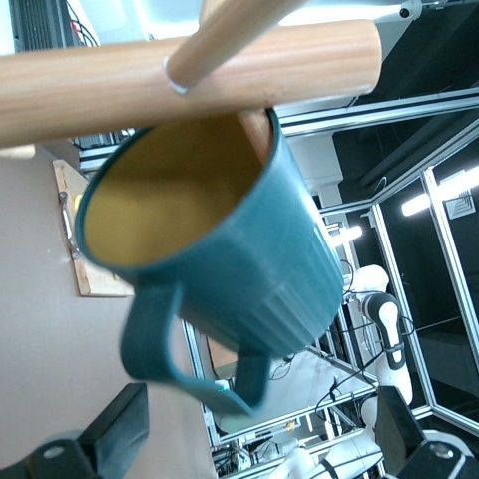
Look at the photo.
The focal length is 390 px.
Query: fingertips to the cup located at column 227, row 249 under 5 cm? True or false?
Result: False
